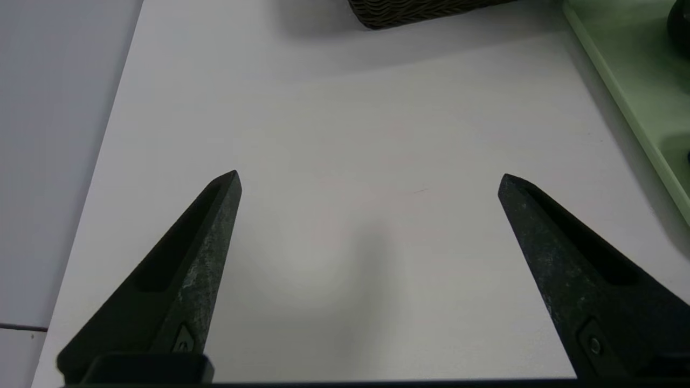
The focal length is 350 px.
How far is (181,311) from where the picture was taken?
7.2 cm

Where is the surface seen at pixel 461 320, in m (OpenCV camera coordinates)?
(0.071, 0.077, 0.206)

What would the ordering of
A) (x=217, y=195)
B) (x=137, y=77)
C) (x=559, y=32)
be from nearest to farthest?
(x=217, y=195)
(x=559, y=32)
(x=137, y=77)

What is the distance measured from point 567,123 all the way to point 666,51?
9.8cm

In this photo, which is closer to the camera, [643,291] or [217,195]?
[643,291]

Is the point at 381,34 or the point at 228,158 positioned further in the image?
the point at 381,34

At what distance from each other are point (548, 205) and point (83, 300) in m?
0.307

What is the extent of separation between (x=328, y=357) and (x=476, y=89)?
226mm

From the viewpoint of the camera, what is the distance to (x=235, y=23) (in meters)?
0.374

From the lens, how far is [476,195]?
9.38 inches

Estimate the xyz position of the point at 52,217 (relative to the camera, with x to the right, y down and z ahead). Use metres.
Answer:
(-0.229, 0.021, 0.272)

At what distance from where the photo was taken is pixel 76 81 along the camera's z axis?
31.6 centimetres

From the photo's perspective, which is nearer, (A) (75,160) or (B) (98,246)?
(B) (98,246)

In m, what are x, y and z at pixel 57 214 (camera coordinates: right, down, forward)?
(-0.229, 0.018, 0.277)

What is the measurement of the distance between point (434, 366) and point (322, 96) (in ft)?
0.729

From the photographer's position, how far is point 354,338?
0.212 meters

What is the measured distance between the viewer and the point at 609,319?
0.227 ft

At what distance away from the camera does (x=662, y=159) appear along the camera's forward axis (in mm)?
216

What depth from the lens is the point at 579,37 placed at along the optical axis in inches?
10.93

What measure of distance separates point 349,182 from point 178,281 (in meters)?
0.193

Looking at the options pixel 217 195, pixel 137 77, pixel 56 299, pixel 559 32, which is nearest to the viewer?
pixel 217 195

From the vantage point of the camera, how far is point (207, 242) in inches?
3.48

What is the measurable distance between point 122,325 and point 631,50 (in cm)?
35.8
